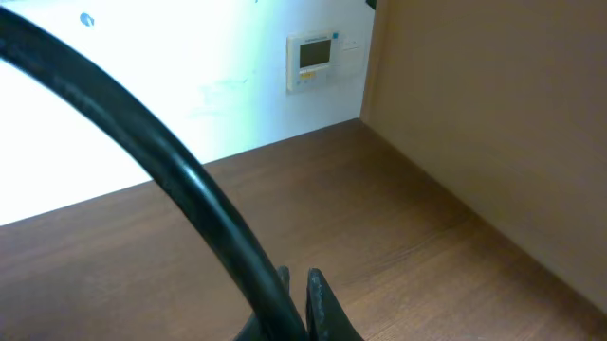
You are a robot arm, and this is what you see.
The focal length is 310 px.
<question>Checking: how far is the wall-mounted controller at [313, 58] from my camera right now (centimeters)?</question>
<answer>I'd say 70.7 centimeters.</answer>
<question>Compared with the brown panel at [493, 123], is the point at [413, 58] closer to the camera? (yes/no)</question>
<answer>No.</answer>
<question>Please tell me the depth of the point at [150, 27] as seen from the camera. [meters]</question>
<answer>Depth: 0.515 meters.</answer>
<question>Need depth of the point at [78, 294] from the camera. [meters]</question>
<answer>The depth is 0.490 meters.</answer>
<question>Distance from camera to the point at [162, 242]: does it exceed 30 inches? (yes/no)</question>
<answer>No.</answer>
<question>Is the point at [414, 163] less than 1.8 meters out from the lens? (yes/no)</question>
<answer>Yes.</answer>
